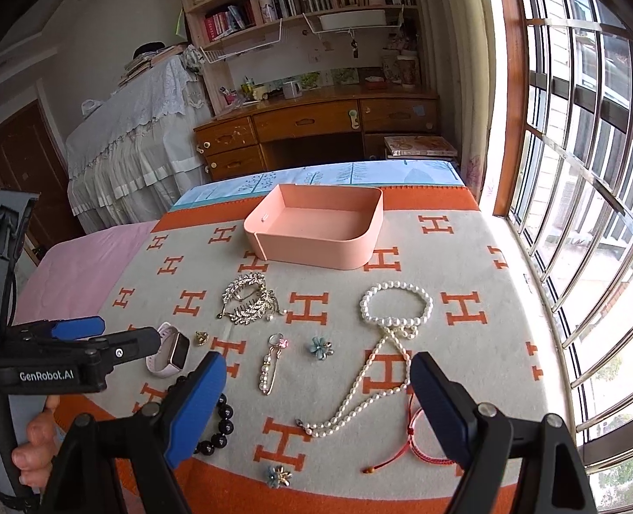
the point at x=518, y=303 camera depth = 23.6cm
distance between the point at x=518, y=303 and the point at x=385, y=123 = 100.7cm
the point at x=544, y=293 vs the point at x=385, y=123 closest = The point at x=544, y=293
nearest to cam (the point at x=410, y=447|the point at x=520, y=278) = The point at x=410, y=447
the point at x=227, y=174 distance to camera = 135.0cm
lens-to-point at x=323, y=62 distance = 128.4cm
